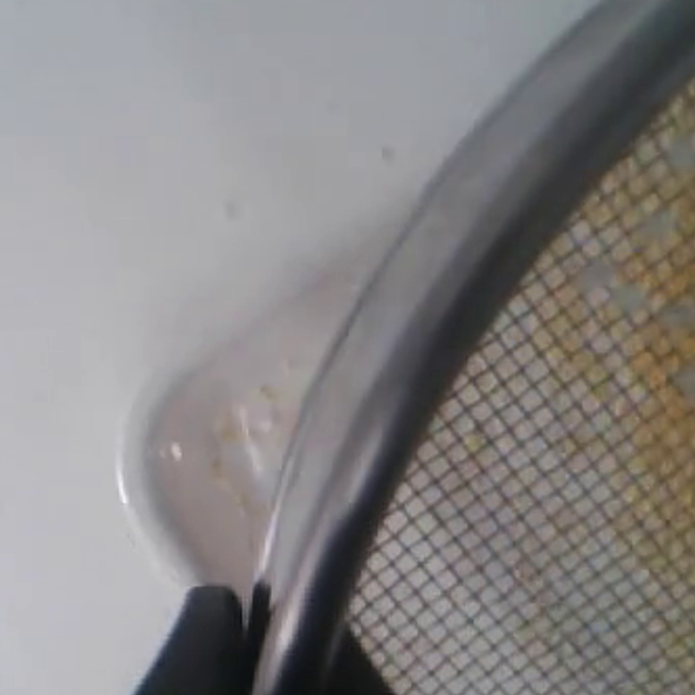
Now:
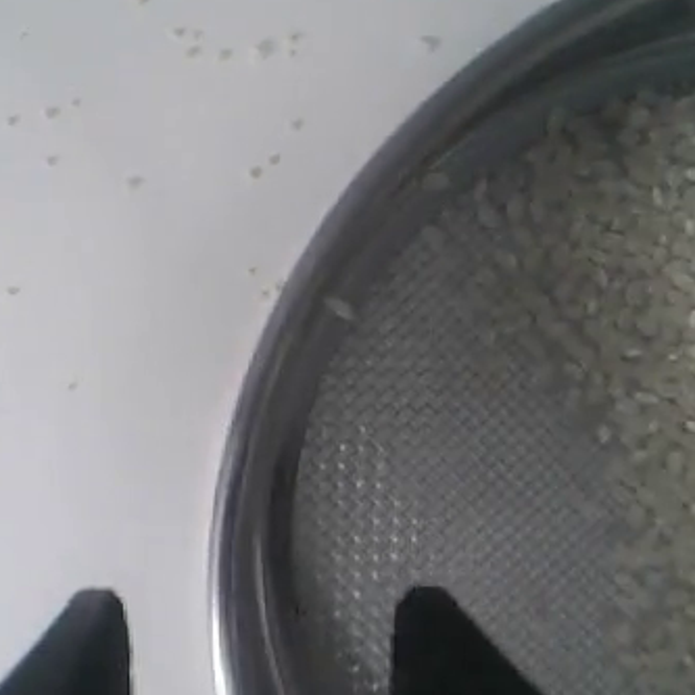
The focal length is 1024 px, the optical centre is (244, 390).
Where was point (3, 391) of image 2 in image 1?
out of view
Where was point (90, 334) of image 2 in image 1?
out of view
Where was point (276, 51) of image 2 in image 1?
out of view
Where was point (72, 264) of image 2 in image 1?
out of view
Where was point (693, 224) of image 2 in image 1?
out of view
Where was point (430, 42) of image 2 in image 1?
out of view
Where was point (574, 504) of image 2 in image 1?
out of view
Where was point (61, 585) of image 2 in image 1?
out of view
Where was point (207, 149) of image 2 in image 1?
out of view
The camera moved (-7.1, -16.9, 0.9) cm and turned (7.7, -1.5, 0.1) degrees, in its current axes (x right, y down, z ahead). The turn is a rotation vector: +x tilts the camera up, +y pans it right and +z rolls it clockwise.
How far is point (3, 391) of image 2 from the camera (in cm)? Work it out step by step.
Same point in image 1: out of view, so can't triangulate
Depth: about 20.8 cm
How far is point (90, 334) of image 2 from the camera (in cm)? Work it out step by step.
Same point in image 1: out of view, so can't triangulate
Depth: about 20.7 cm
